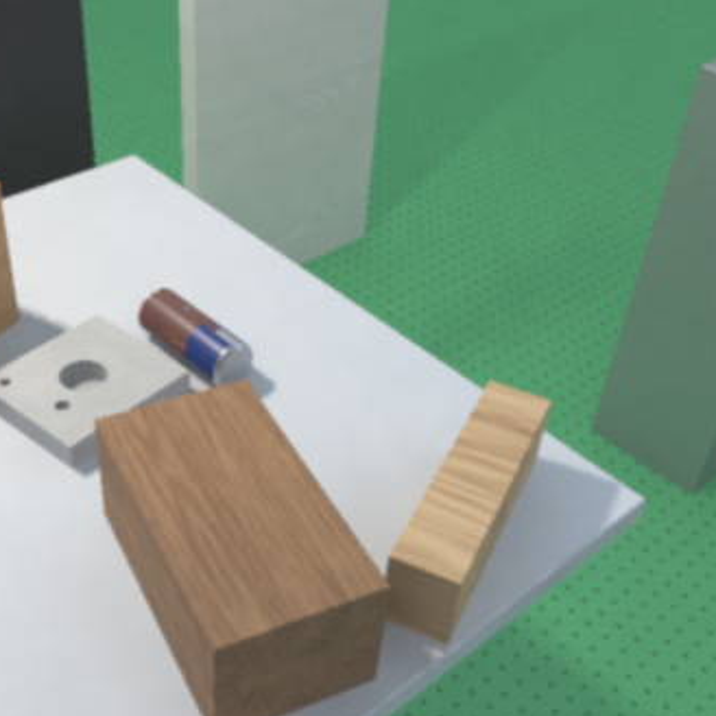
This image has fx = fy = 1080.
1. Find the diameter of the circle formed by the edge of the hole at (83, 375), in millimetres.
49mm
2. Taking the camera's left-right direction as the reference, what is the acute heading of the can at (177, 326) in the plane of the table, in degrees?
45 degrees
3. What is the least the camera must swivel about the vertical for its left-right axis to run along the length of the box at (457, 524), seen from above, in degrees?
66 degrees
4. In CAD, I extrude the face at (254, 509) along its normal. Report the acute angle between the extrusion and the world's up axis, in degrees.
0 degrees
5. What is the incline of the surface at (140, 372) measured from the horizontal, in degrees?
0 degrees
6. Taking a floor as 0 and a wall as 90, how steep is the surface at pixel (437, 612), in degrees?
90 degrees
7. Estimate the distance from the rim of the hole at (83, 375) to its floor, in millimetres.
22mm
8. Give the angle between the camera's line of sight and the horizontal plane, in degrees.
38 degrees
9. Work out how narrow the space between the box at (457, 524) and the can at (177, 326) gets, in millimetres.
241mm
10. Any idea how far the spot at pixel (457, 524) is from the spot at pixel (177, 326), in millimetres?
394mm
